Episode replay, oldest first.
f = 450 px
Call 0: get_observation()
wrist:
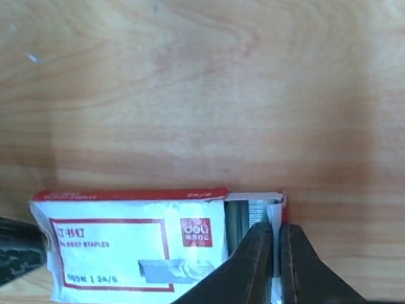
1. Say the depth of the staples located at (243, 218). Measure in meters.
0.144
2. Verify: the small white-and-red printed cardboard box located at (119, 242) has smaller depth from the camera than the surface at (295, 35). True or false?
False.
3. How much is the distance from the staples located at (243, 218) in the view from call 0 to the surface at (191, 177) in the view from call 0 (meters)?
0.023
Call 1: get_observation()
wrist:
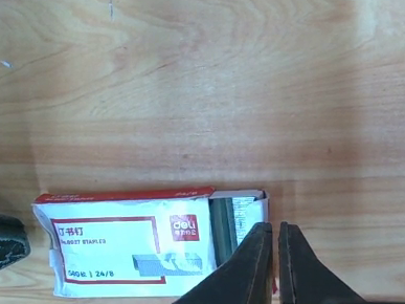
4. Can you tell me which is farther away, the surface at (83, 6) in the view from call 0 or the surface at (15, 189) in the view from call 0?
surface at (15, 189) in the view from call 0
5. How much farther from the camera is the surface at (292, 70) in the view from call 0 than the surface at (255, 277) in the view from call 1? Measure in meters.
0.040
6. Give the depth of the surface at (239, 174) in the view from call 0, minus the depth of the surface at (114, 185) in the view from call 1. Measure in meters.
-0.029
